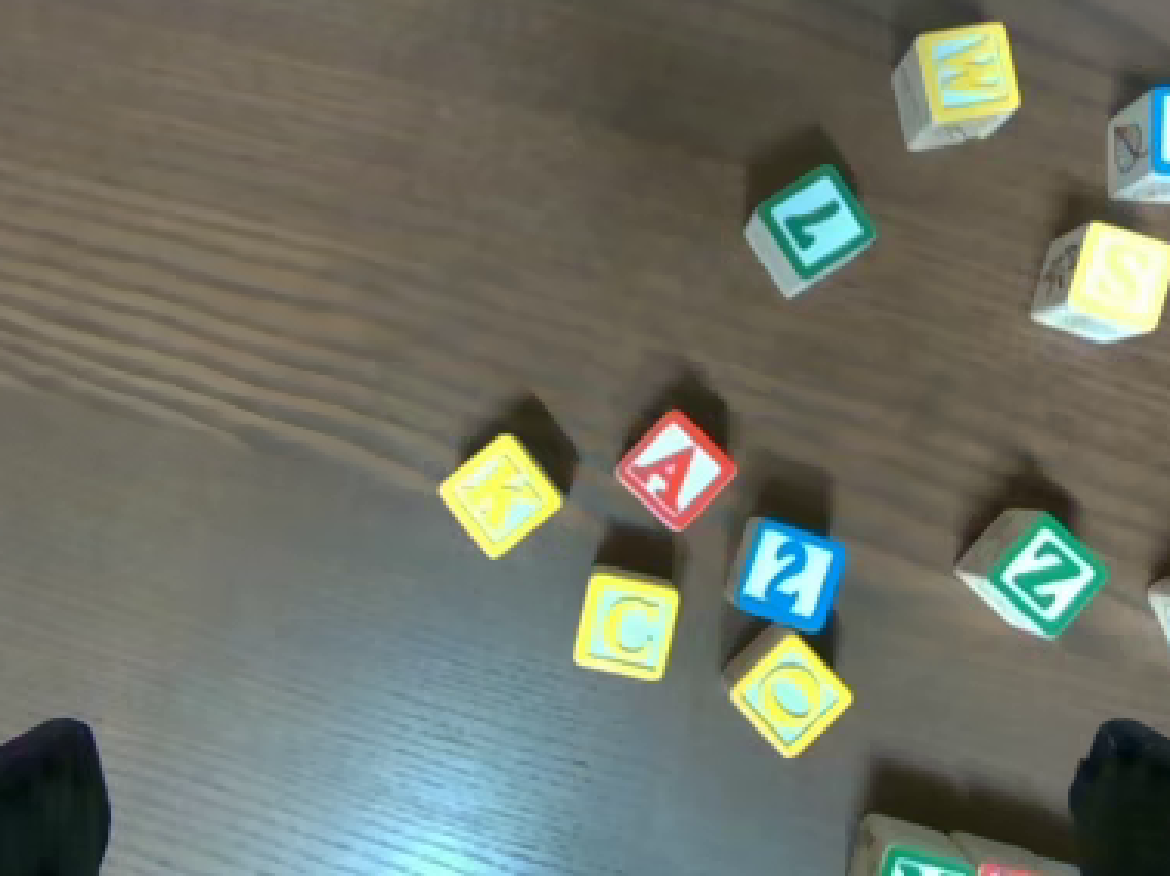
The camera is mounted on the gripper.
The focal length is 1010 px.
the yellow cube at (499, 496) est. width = 3 cm
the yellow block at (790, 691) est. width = 3 cm
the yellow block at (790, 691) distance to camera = 32 cm
